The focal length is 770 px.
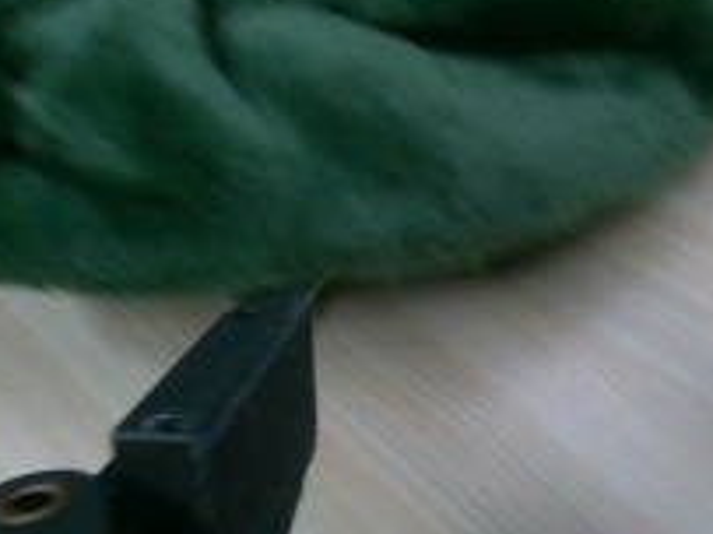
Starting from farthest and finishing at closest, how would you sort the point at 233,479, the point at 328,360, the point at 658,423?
the point at 328,360 > the point at 658,423 > the point at 233,479

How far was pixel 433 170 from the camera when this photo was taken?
5.95 inches

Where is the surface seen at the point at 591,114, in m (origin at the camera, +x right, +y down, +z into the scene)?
(0.049, -0.032, 0.156)

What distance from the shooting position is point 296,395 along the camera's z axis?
0.307 feet

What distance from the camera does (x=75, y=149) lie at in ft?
0.508

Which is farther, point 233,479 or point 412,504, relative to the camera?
point 412,504

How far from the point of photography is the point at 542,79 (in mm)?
158

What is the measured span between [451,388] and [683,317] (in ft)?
0.174

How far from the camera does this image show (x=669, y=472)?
0.464ft

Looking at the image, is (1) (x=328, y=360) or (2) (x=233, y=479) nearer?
(2) (x=233, y=479)

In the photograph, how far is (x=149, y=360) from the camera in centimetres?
17.7

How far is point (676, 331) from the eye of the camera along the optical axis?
15.7 centimetres

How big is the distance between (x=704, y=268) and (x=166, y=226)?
0.379 feet

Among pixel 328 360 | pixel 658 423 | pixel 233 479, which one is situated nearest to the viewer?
pixel 233 479

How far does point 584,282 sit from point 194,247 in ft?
0.274

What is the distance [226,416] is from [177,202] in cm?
9.0

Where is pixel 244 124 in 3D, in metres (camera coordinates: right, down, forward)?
(-0.021, -0.027, 0.151)

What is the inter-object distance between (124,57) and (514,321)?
9.3cm

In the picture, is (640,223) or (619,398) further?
(640,223)

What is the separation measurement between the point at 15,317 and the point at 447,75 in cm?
11.4

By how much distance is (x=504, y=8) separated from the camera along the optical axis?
15.7 centimetres

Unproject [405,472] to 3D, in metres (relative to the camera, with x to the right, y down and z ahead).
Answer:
(0.010, 0.041, 0.152)

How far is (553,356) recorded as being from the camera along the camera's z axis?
159mm
